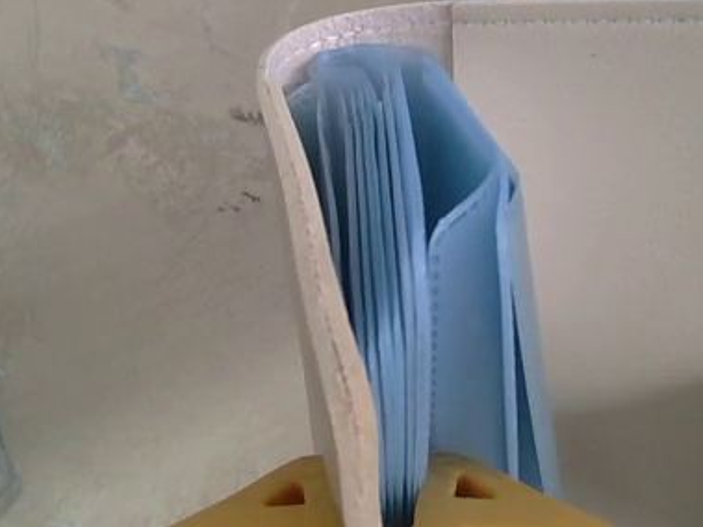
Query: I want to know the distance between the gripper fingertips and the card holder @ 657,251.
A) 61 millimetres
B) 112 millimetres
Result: A
